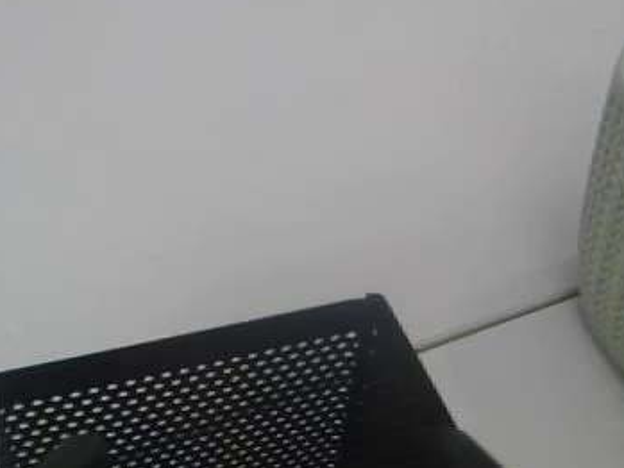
The spot at 168,270 vs the spot at 514,125, which is nearer the lens?
A. the spot at 514,125
B. the spot at 168,270
B
how far the spot at 406,383 from the spot at 413,340
A. 65.9 centimetres
B. 14.1 centimetres
C. 142.5 centimetres
D. 30.5 centimetres
B
how far away is the spot at 594,204 from the camera in this shot
A. 27.5 centimetres
B. 18.0 centimetres
A
Q: distance between the spot at 115,167 and the spot at 168,270?
A. 6.1 centimetres
B. 17.3 centimetres
C. 10.3 centimetres
A
Checking: how far is the spot at 413,340 from my camera right now?
A. 29.7 centimetres
B. 16.5 centimetres
A
What is the direct line distance between the spot at 594,204 and the spot at 514,125?
A. 11.8 centimetres
B. 20.1 centimetres
A
Which has the larger depth value, the spot at 406,383 or the spot at 115,167?
A. the spot at 115,167
B. the spot at 406,383
A
